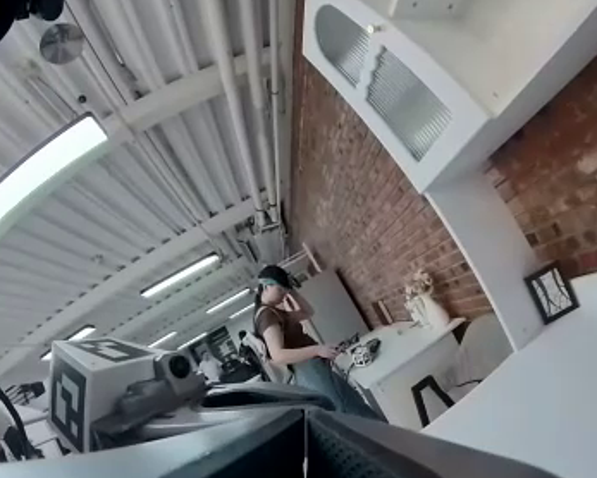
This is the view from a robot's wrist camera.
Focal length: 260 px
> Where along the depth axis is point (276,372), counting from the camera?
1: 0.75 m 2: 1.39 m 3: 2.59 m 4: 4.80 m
2
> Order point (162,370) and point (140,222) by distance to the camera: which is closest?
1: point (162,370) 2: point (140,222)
1
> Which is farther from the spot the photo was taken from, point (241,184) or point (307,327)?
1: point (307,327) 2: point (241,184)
2
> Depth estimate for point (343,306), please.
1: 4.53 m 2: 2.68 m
2
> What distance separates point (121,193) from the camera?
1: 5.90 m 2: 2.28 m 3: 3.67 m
2
